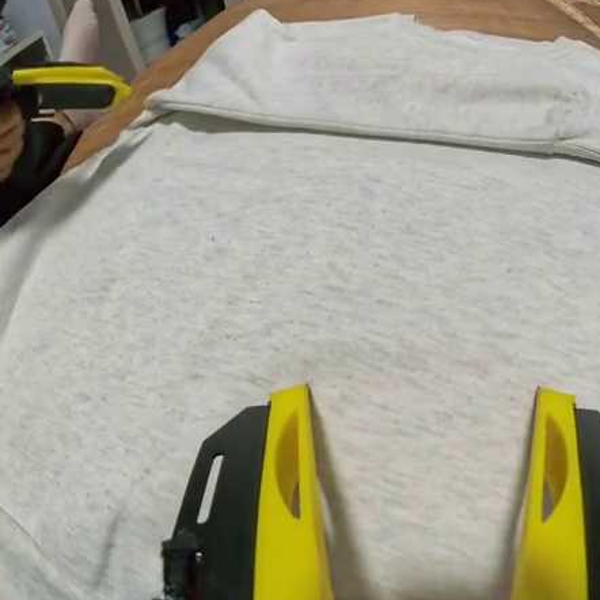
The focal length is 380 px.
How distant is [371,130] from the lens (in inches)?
13.08

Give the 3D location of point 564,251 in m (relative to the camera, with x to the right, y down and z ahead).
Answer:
(0.171, -0.042, 0.214)

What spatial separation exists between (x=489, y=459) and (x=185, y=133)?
1.495ft

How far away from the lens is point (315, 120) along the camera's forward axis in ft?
1.19

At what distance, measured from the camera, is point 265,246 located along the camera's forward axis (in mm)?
280

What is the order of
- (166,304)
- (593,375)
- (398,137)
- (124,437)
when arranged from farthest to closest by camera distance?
(398,137) > (166,304) > (124,437) > (593,375)

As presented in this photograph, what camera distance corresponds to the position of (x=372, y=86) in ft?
1.30

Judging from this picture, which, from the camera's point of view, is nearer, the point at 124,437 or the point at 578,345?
the point at 578,345

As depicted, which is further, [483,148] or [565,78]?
[565,78]

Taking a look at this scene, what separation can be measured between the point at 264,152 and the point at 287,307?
0.19 metres

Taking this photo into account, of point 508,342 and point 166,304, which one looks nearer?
point 508,342

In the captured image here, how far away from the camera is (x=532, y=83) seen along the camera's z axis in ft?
1.11

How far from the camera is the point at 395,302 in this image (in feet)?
0.73

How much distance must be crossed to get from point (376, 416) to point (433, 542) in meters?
0.07

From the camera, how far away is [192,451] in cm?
19.7

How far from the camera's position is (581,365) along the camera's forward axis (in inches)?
6.54

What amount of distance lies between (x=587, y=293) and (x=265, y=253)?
0.22 meters

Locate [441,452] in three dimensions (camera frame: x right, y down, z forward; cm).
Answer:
(6.7, 7.3, 16.2)

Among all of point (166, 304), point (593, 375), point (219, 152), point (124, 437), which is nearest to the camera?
point (593, 375)

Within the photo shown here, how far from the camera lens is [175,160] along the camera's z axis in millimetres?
402

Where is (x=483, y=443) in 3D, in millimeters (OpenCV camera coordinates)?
(88, 68, 158)

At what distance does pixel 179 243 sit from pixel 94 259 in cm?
9.5

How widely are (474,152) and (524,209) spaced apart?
78mm
